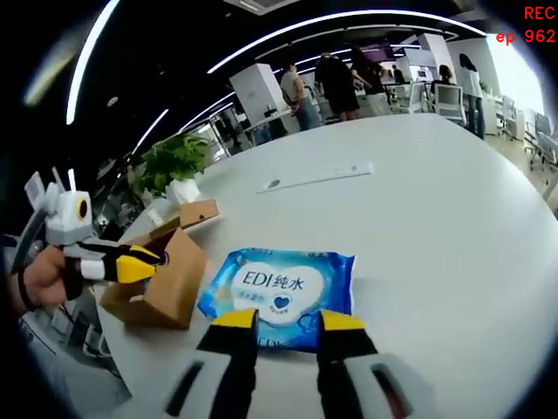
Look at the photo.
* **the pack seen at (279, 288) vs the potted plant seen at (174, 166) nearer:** pack
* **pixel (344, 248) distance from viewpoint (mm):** 238
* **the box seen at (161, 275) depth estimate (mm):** 217
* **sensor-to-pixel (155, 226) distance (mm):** 726
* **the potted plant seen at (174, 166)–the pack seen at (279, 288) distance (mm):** 649
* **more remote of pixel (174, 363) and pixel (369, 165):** pixel (369, 165)
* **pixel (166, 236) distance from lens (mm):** 304
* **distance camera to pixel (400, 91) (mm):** 2646
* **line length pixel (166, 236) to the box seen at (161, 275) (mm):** 115
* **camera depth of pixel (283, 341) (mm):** 144
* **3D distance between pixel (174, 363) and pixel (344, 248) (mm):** 306
